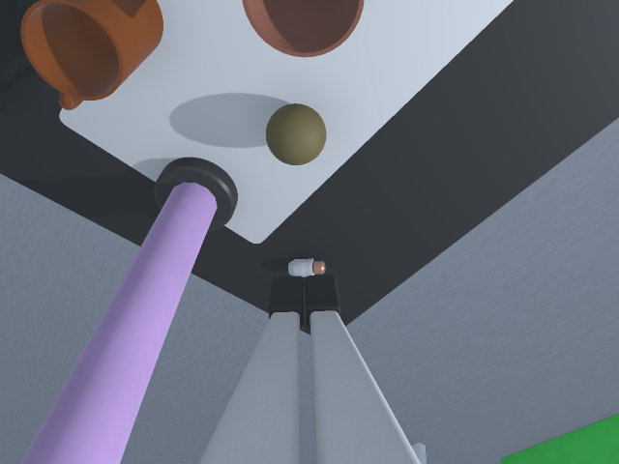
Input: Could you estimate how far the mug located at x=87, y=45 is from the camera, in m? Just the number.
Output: 0.43
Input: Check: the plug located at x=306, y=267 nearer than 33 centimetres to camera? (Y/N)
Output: N
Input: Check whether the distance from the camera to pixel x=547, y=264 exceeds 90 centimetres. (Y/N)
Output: Y
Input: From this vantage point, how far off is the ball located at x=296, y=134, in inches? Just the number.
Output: 17
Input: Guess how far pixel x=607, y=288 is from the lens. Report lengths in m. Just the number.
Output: 1.72
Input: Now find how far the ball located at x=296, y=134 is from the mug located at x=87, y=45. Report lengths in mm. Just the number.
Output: 202
